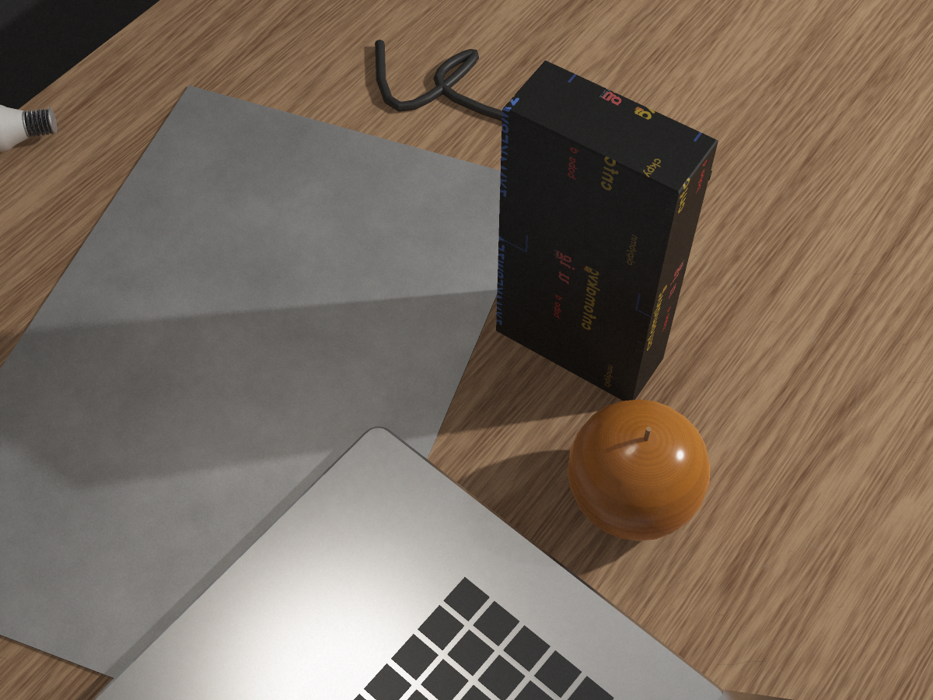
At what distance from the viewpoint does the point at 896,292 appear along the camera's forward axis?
27.57 inches

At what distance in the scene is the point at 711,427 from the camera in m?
0.653

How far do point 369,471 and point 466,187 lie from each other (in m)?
0.208

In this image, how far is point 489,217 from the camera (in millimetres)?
729

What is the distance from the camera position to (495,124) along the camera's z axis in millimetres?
772

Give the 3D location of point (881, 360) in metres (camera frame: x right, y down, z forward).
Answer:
(0.234, 0.006, 0.675)

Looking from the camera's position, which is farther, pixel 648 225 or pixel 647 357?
pixel 647 357

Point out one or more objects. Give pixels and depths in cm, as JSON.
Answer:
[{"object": "box", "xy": [595, 226], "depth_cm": 55.8}]

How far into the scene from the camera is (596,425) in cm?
59.0

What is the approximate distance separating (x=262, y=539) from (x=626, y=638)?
0.187 meters

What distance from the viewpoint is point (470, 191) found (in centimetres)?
74.0

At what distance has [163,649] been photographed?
0.575 m

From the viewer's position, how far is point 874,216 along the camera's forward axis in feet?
2.395

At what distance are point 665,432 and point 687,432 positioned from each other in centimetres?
1.3

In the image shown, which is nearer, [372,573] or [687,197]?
[687,197]

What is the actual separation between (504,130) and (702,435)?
8.35 inches

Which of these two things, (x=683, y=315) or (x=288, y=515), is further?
(x=683, y=315)

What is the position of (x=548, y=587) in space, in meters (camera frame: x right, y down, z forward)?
(0.040, 0.117, 0.591)
